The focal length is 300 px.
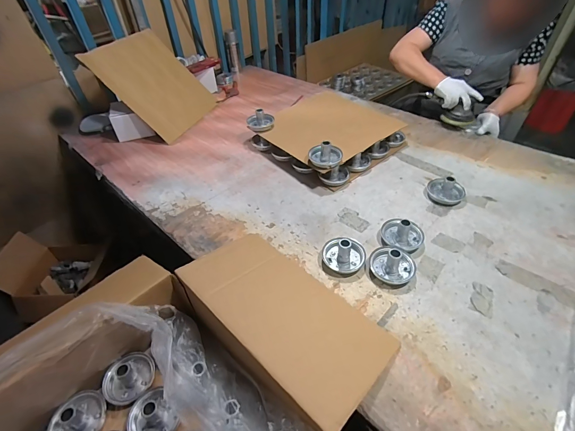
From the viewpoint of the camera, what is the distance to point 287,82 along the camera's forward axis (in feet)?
5.21

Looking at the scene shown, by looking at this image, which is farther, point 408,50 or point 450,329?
point 408,50

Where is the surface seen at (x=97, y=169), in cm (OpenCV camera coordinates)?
(-63.5, -15.4, 101.3)

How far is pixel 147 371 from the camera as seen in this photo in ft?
2.04

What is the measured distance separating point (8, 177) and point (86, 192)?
10.68 inches

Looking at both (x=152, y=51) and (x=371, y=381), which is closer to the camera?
(x=371, y=381)

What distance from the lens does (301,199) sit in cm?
85.3

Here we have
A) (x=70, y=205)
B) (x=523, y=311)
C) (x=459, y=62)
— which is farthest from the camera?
(x=70, y=205)

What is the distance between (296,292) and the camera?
2.057 ft

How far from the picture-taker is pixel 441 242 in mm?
718

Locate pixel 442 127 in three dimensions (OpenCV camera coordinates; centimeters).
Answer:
(59.5, -33.8, 116.3)

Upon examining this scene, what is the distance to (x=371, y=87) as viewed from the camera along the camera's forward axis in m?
2.26

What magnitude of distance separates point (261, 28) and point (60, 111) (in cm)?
121.7

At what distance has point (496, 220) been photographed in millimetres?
778

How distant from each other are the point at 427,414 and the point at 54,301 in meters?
1.36

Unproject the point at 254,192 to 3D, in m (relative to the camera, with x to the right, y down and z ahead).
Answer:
(-0.097, -0.067, 0.884)

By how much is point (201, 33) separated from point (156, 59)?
16.85 inches

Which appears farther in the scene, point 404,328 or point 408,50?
point 408,50

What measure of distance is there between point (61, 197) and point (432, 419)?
5.160ft

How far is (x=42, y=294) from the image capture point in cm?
120.4

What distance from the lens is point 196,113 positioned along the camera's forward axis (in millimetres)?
1281

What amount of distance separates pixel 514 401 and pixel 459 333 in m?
0.12

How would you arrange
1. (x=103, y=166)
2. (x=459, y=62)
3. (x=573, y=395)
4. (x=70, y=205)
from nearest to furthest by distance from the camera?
(x=573, y=395), (x=103, y=166), (x=459, y=62), (x=70, y=205)
